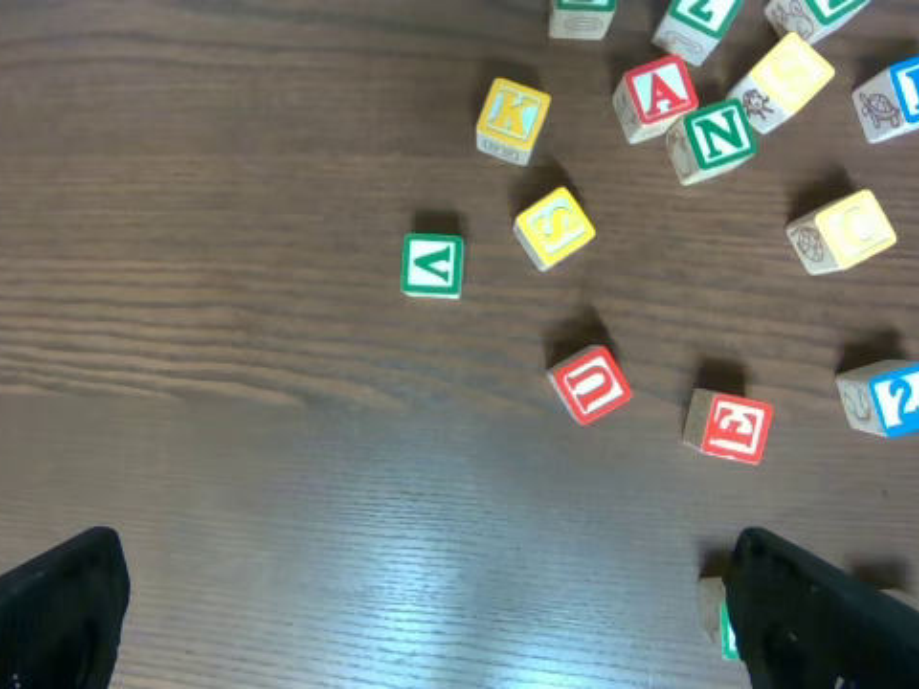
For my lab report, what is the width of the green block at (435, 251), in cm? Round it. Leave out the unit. 3
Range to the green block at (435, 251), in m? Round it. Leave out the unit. 0.32
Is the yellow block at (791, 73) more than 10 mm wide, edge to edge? yes
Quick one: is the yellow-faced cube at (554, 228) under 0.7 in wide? no
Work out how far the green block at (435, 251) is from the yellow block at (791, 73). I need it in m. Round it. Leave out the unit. 0.19
